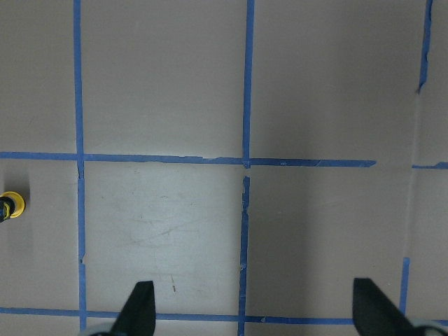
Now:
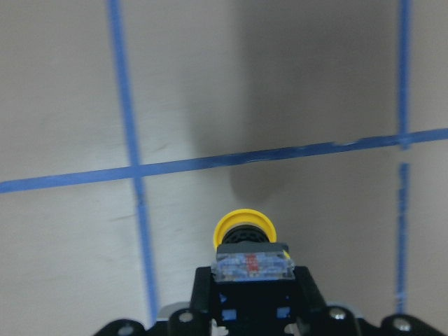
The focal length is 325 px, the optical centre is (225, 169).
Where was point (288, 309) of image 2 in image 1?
moved
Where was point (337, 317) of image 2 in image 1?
on the gripper
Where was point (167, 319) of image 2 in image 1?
on the gripper
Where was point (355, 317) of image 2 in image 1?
on the gripper
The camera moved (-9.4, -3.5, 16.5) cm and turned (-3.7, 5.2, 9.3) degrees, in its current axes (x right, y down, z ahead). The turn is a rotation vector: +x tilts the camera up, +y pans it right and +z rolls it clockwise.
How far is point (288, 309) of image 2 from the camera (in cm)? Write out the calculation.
Same point in image 1: it moved, so can't triangulate
Estimated depth ≈ 13.9 cm
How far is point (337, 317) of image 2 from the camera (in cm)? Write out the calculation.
Same point in image 1: it moves with the camera, so can't triangulate
Estimated depth ≈ 10.9 cm
